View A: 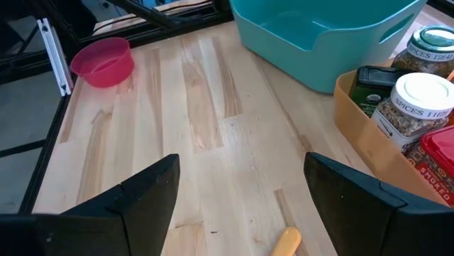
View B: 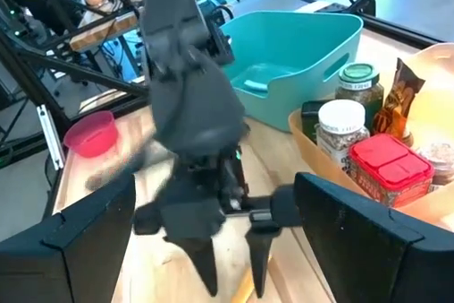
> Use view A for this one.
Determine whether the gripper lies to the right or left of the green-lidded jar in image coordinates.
left
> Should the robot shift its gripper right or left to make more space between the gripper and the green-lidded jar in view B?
left
